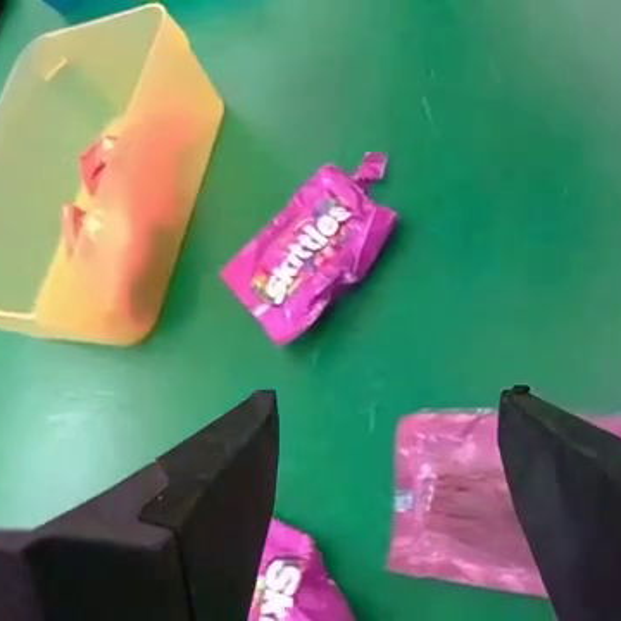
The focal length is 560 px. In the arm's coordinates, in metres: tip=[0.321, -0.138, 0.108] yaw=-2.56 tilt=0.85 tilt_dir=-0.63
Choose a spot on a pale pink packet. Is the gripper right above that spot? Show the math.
Pale pink packet: pixel (473, 502)
Going straight down, the gripper lands at: (482, 487)
Error right in the image ≈ -0.003 m
Error up in the image ≈ -0.005 m
Image right, in the arm's axes = (cos(yaw), sin(yaw)) = (cos(-2.56), sin(-2.56)) = (-0.836, -0.549)
Image up, in the arm's axes = (-sin(yaw), cos(yaw)) = (0.549, -0.836)
Move = error right × image right + error up × image up = -0.003 × (-0.836, -0.549) + (-0.005) × (0.549, -0.836) = (0.000, 0.006) m
Goal = tip + move = (0.321, -0.138) + (0.000, 0.006) = (0.321, -0.132) m
Distance to move = √(0.000² + 0.006²) = 0.006 m
Lined up (within 0.02 m)? 0.006 < 0.02, so yes
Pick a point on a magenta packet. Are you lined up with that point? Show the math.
Magenta packet: pixel (292, 594)
Going straight down, the gripper lands at: (482, 487)
Error right in the image ≈ -0.072 m
Error up in the image ≈ -0.035 m
Image right, in the arm's axes = (cos(yaw), sin(yaw)) = (cos(-2.56), sin(-2.56)) = (-0.836, -0.549)
Image up, in the arm's axes = (-sin(yaw), cos(yaw)) = (0.549, -0.836)
Move = error right × image right + error up × image up = -0.072 × (-0.836, -0.549) + (-0.035) × (0.549, -0.836) = (0.041, 0.069) m
Goal = tip + move = (0.321, -0.138) + (0.041, 0.069) = (0.362, -0.069) m
Distance to move = √(0.041² + 0.069²) = 0.080 m
Lined up (within 0.02 m)? 0.080 ≥ 0.02, so no
